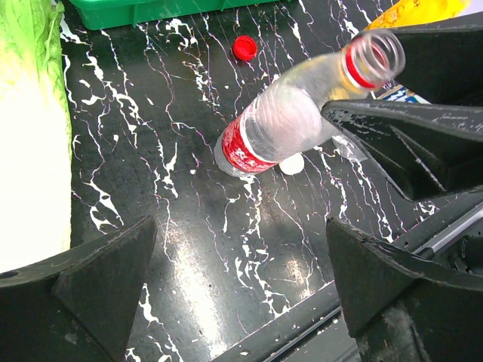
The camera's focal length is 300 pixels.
### Does the width of the red cap at (x=245, y=49) exceed 5 centimetres?
Nope

### distance the red cap at (x=245, y=49) and the red label at (x=237, y=154)
~19.3 centimetres

### How far away from the viewer does the green tray sit?
~30.7 centimetres

### Estimate how far from the lens the cabbage is.
~22.6 centimetres

### Using depth, how far is the cabbage at (x=34, y=109) from the green tray at (x=99, y=14)?
~14.6 centimetres

